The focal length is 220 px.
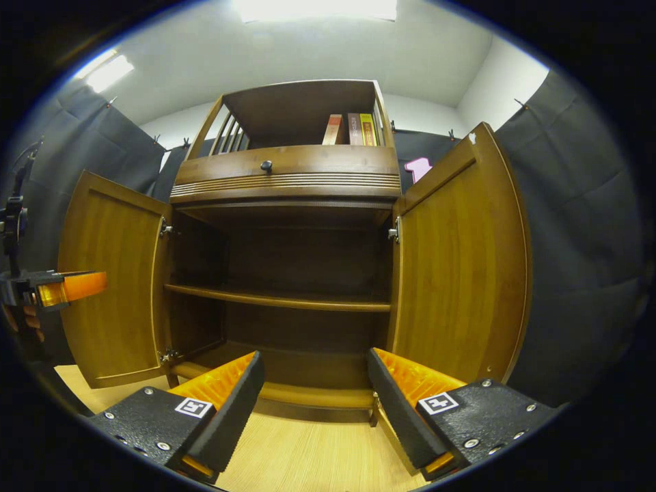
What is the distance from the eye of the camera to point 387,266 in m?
0.478

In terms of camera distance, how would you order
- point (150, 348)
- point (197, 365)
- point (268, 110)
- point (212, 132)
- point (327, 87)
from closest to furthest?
point (150, 348), point (197, 365), point (327, 87), point (268, 110), point (212, 132)

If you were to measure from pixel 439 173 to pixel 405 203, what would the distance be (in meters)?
0.127

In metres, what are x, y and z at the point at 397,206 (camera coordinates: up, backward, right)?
(0.086, -0.403, 0.136)

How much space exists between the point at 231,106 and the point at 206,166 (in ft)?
1.569

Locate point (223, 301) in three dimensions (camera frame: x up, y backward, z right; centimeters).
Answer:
(-24.4, -74.6, -40.2)

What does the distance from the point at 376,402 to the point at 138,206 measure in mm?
747

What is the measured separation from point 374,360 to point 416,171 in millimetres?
1081

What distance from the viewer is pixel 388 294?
0.442 m

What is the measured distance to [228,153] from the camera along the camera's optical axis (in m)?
0.492

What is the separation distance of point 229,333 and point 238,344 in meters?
0.063

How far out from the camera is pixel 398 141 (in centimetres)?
103.7

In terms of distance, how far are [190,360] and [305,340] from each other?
16.60 inches

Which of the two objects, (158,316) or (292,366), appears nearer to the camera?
(158,316)

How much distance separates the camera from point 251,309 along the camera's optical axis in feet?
2.518

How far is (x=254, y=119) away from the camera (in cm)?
79.1

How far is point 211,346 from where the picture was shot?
2.049 feet

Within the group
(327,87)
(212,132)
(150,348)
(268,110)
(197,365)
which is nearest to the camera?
(150,348)

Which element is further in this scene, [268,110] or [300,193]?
[268,110]

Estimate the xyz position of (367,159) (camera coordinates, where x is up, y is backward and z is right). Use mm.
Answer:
(221, -454, 94)

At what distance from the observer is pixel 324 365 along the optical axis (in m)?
0.642

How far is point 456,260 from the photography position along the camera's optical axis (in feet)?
0.688

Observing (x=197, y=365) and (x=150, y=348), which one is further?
(x=197, y=365)
